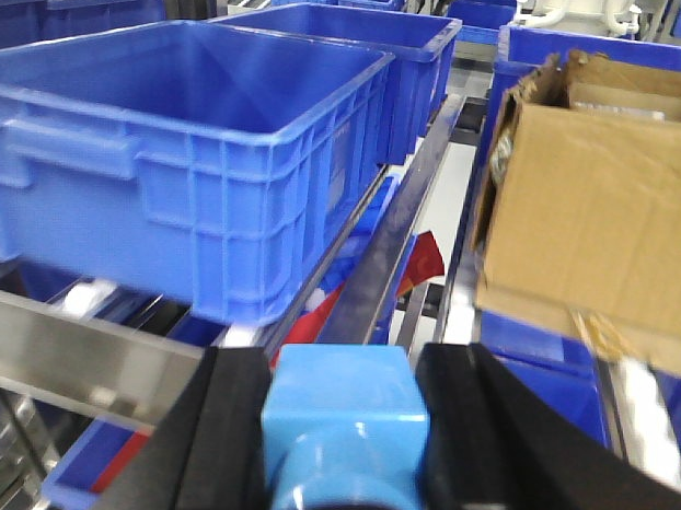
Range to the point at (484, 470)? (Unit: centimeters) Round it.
The camera is 8 centimeters from the point at (484, 470).
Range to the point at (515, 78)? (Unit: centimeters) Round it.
The camera is 72 centimeters from the point at (515, 78).
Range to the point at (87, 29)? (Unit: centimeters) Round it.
The camera is 92 centimeters from the point at (87, 29).
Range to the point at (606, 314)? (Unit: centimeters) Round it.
The camera is 47 centimeters from the point at (606, 314).
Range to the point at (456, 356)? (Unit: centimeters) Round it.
The camera is 11 centimeters from the point at (456, 356).
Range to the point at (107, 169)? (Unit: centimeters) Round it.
The camera is 40 centimeters from the point at (107, 169).
